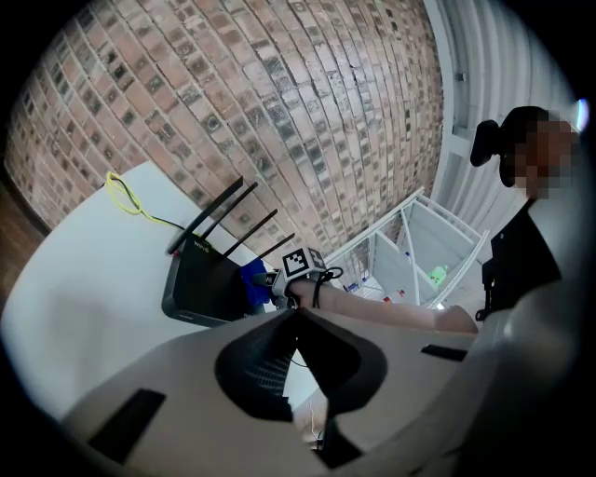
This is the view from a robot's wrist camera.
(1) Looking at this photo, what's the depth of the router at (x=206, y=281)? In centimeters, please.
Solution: It's roughly 24.3 cm from the lens.
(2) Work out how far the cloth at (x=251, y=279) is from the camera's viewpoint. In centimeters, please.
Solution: Its depth is about 37.0 cm.
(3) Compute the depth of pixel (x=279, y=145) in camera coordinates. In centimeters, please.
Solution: Close to 43.4 cm.
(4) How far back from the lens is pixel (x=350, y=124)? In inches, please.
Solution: Around 18.4 in.
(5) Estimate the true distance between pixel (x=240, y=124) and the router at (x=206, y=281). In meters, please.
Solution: About 0.446 m apart.
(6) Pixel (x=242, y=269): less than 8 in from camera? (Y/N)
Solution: N
